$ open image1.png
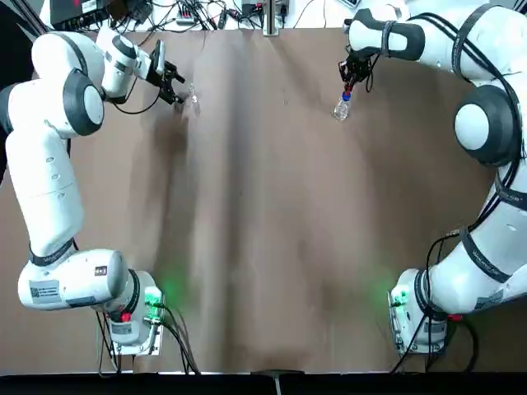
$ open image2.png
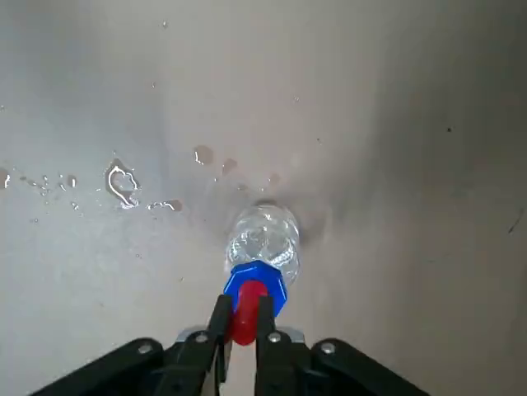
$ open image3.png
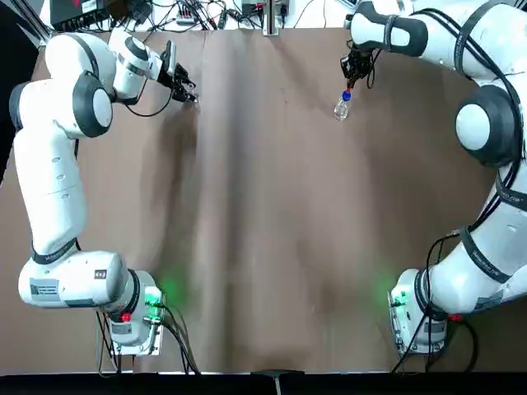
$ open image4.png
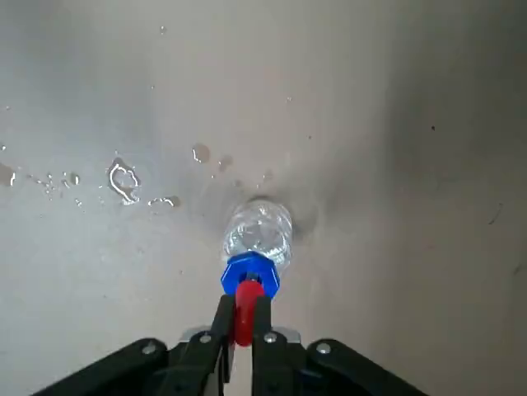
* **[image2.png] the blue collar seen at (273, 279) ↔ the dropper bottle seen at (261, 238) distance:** 4.8 cm.
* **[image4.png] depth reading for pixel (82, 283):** 32.9 cm.
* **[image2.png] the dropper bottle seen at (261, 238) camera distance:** 22.0 cm.
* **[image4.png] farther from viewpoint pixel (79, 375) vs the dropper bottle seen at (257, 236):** The dropper bottle seen at (257, 236).
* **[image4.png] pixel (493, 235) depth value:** 28.4 cm.
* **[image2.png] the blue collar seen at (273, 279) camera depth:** 17.5 cm.
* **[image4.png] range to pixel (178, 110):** 27.7 cm.
